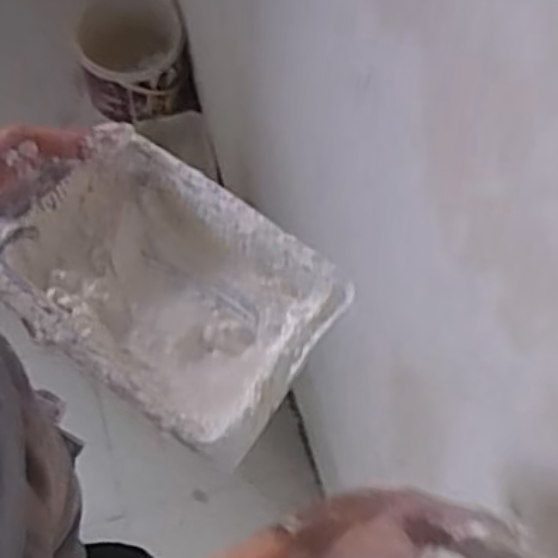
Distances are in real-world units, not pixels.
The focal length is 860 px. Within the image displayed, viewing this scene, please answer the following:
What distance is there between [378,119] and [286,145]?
16.9 centimetres

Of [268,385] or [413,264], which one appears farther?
[413,264]

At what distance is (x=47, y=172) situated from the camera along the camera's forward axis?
0.473 meters

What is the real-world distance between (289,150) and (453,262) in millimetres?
496

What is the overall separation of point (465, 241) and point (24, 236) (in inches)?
9.87

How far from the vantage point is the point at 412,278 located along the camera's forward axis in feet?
2.051

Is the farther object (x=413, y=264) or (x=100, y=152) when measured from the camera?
(x=413, y=264)

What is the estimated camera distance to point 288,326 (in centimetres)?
46.6

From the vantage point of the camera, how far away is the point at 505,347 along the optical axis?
49.9 cm

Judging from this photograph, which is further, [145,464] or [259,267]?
[145,464]

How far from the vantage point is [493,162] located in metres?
0.462

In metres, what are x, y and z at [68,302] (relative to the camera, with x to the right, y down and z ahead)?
(-0.113, 0.012, 0.456)

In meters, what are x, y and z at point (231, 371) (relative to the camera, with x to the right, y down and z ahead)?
(-0.025, 0.050, 0.462)

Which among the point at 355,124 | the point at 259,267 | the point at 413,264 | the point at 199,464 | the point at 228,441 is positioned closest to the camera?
the point at 228,441

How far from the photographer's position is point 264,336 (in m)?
0.468

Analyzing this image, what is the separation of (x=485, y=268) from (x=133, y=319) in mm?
198

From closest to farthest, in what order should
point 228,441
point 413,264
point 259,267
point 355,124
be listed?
point 228,441
point 259,267
point 413,264
point 355,124

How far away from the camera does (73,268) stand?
472 millimetres

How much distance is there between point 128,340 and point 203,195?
0.293 ft

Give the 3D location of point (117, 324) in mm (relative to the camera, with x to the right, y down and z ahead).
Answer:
(-87, 25, 462)

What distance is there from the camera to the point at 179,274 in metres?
0.484

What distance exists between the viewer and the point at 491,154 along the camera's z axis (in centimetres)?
46.4

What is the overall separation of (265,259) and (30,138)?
142mm
